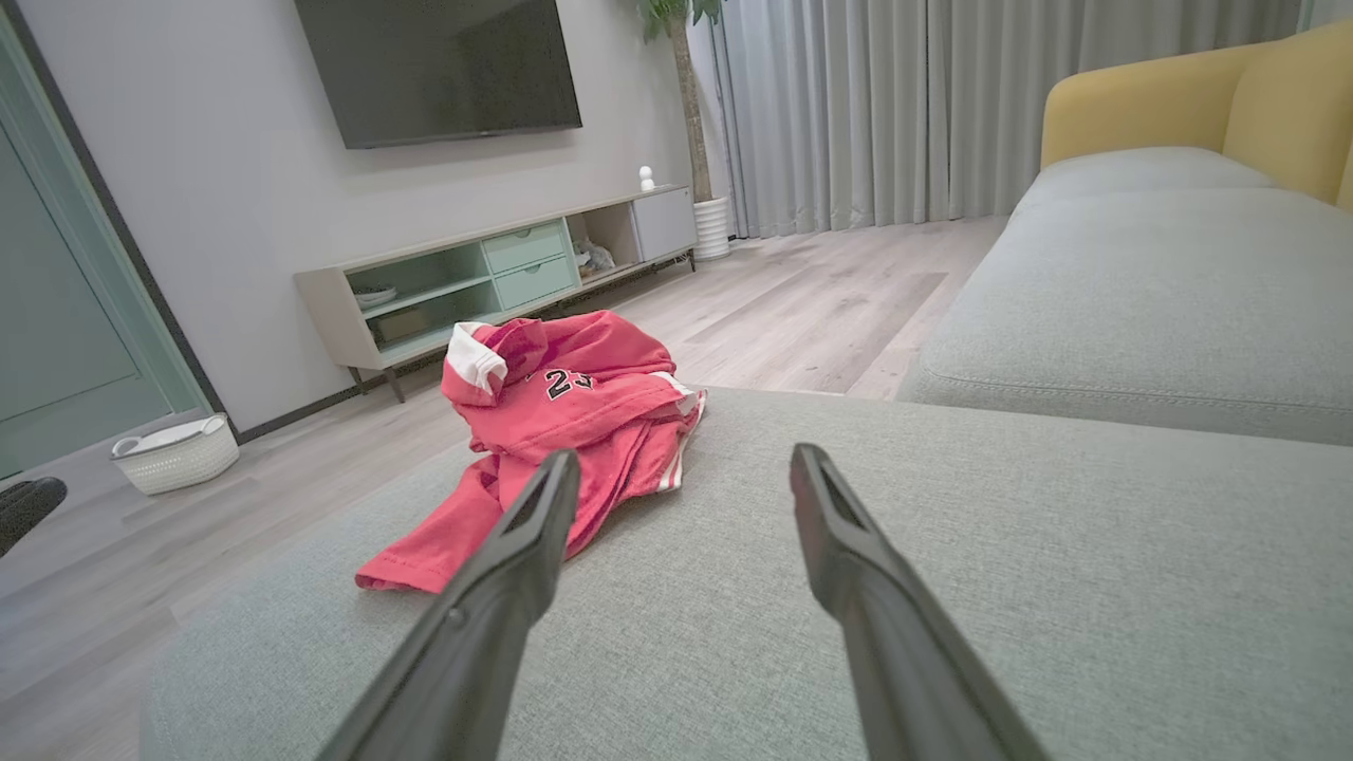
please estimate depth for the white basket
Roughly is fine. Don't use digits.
Five feet.
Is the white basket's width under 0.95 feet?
Yes.
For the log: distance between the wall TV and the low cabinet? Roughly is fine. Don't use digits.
Three feet.
